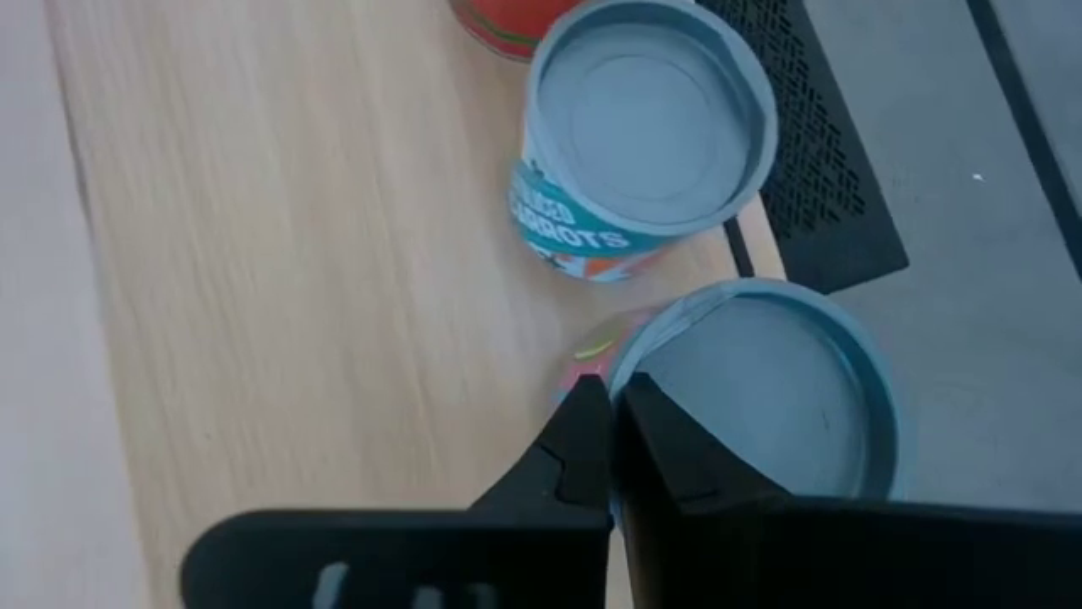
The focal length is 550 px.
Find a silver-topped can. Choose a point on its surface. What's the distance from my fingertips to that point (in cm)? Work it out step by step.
Where the fingertips would meet: pixel (600, 400), depth ≈ 10.9 cm
Silver-topped can: pixel (651, 112), depth ≈ 13.6 cm
Forward = object depth − fingertip depth = 13.6 − 10.9 = 2.7 cm
Right of the fingertips ≈ 1.5 cm
Down from the fingertips ≈ -6.7 cm
Straight-line distance = √(forward² + right² + down²) = √(2.7² + 1.5² + (-6.7)²) = 7.4 cm
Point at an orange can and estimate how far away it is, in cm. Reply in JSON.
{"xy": [497, 27], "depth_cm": 18.4}
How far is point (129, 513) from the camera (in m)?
0.151
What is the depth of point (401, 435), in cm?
16.3
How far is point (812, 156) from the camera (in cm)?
83.4
